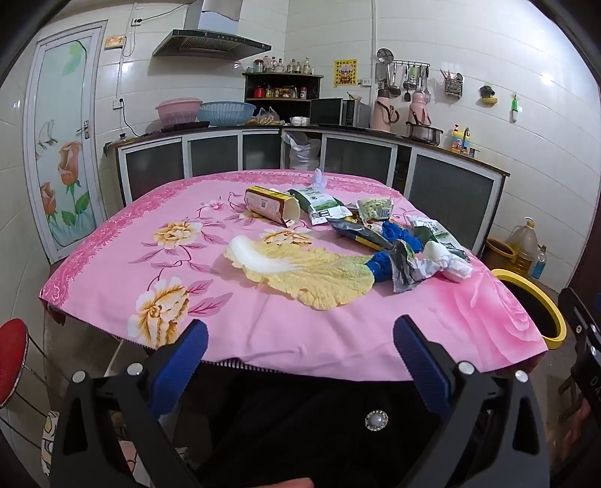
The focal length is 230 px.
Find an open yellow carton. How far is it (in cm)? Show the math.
Pixel: (271, 205)
Edges: (266, 218), (278, 191)
Size in the image = sqrt((278 - 266)**2 + (218 - 191)**2) = 30 px
True size ~ 5.6 cm
Depth = focal length * true size / size in the image = 230 * 5.6 / 30 = 42.9 cm
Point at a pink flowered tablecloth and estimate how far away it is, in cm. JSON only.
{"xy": [124, 270], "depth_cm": 26.2}
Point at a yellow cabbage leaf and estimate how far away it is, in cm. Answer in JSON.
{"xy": [301, 270], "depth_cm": 28.9}
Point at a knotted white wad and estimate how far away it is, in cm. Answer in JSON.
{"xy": [451, 263], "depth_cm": 28.4}
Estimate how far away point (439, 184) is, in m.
1.220
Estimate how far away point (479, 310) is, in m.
0.235
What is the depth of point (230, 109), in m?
1.472
